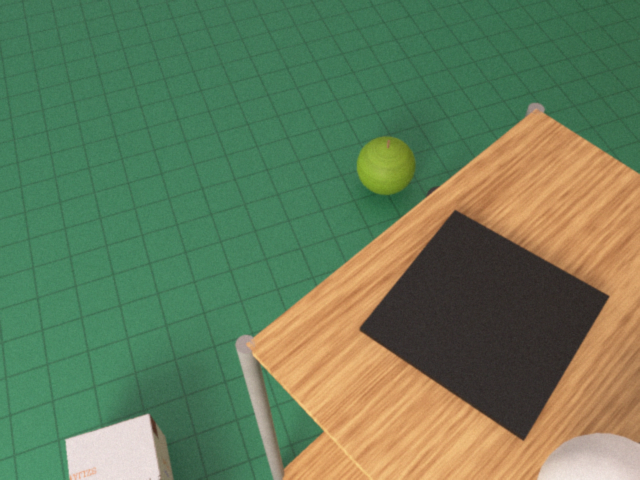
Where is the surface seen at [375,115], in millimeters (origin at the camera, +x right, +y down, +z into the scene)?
(68, -152, 800)

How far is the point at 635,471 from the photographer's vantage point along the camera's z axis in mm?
248

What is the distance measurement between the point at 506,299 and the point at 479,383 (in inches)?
2.02

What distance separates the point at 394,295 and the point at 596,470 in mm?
134

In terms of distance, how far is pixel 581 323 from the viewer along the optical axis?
341mm

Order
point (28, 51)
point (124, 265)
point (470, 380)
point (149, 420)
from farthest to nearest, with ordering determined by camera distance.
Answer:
point (28, 51), point (124, 265), point (149, 420), point (470, 380)

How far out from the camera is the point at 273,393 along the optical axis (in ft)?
1.981

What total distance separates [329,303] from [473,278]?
80 millimetres

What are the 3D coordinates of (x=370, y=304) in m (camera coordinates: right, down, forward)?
(0.027, 0.035, 0.353)

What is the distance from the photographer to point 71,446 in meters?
0.516

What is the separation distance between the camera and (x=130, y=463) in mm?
508

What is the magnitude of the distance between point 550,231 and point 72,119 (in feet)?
2.054

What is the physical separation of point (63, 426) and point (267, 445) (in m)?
0.227

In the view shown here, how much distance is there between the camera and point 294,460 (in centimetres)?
56.4

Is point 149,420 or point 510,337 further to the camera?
point 149,420

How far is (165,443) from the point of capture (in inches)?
22.54

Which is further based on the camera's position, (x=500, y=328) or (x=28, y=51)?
(x=28, y=51)

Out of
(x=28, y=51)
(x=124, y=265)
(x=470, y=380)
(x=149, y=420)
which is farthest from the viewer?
(x=28, y=51)

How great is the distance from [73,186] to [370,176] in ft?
1.109

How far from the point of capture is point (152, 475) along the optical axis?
1.650 ft

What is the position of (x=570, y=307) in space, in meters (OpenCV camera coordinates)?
(0.133, 0.036, 0.346)

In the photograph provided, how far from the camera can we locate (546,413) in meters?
0.318
